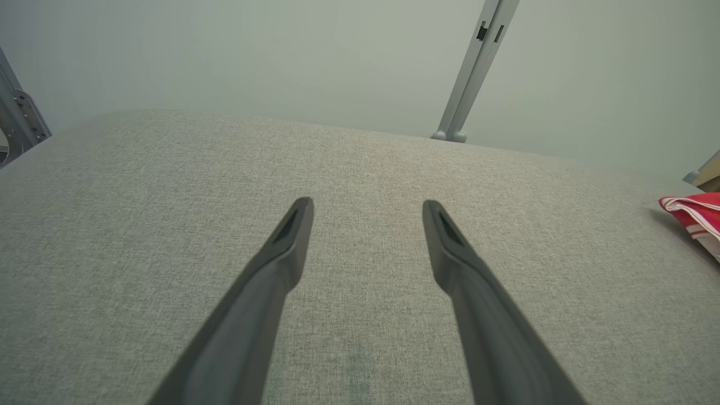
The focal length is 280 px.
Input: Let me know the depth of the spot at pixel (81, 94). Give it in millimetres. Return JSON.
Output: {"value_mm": 541}
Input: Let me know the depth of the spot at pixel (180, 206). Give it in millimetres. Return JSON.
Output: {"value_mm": 217}
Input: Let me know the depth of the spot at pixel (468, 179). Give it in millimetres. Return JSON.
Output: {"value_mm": 312}
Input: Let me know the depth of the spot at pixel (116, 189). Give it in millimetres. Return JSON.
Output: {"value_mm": 222}
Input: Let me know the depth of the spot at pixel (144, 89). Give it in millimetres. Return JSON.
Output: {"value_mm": 556}
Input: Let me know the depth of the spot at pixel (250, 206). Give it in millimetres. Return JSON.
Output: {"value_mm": 229}
